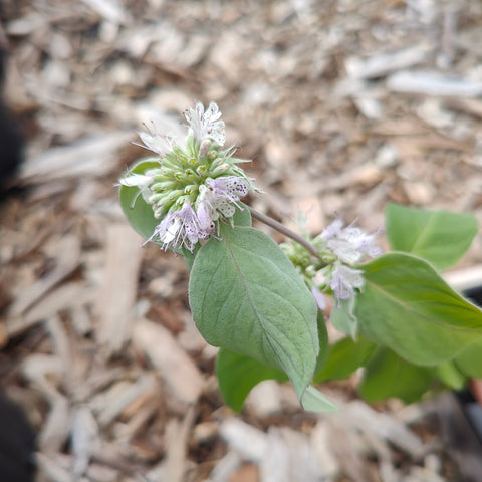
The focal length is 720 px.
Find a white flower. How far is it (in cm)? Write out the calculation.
Position in the image: (179, 229)
Edge pixels: (146, 241), (199, 224)
Span in the image = √((199 - 146)² + (241 - 224)²) = 56 px
Actual span ≈ 1.2 cm
Distance from the camera = focal length · actual span / span in the image = 720 · 1.2 / 56 = 15.4 cm
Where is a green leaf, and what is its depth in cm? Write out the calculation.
Position in the image: (255, 303)
Edge pixels: (209, 241), (309, 380)
Span in the image = √((309 - 209)² + (380 - 241)²) = 171 px
Actual span ≈ 3.7 cm
Distance from the camera = focal length · actual span / span in the image = 720 · 3.7 / 171 = 15.6 cm
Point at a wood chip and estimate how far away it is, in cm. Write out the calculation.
Position in the image: (118, 287)
Edge pixels: (111, 353), (126, 225)
Span in the image = √((126 - 111)² + (353 - 225)²) = 129 px
Actual span ≈ 5.5 cm
Distance from the camera = focal length · actual span / span in the image = 720 · 5.5 / 129 = 30.7 cm
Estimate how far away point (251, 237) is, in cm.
15.5
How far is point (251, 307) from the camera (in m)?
0.16
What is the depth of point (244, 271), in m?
0.16
